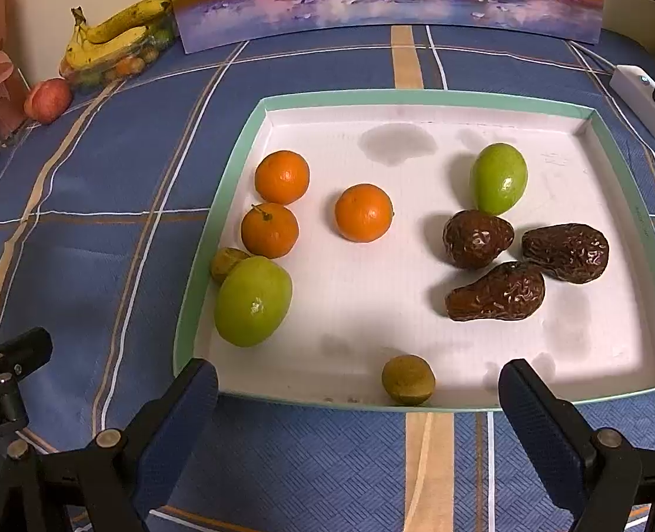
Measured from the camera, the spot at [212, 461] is 174 mm away.
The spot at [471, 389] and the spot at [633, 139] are 279 mm apart.
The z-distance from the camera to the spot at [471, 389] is 172 mm.
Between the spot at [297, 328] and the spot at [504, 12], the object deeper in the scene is the spot at [504, 12].
